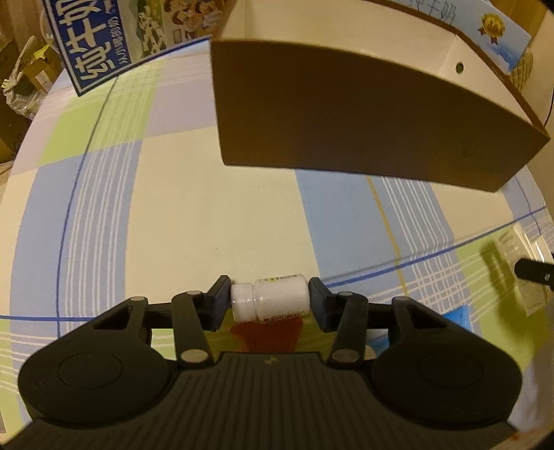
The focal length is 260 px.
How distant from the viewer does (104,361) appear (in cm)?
4.9

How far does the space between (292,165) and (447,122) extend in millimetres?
139

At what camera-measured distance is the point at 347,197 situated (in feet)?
0.719

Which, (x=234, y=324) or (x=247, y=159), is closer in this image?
(x=234, y=324)

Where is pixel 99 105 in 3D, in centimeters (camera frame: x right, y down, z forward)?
(-22.2, -14.8, 25.6)

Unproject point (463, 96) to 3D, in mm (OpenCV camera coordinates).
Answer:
(139, -89, 132)

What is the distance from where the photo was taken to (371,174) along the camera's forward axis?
9.06 inches

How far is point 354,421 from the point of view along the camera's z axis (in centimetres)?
3.8

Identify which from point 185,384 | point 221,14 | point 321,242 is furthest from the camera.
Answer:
point 221,14

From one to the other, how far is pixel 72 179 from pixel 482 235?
1.445ft

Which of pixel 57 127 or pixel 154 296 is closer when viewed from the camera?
pixel 154 296

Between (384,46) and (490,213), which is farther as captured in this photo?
(384,46)

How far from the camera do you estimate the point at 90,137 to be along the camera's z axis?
0.231 meters

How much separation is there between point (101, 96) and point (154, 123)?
12.4 cm

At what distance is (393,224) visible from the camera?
0.692 feet

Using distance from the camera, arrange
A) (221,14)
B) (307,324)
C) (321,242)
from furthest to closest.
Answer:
(221,14) > (321,242) > (307,324)

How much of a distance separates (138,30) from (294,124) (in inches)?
11.25

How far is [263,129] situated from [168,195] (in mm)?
96

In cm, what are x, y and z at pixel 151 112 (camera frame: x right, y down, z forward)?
(-13.4, -12.1, 25.1)

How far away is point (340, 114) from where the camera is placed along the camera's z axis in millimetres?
167

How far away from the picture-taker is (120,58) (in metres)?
0.266

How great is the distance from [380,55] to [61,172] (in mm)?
471

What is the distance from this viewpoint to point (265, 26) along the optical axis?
0.300 m
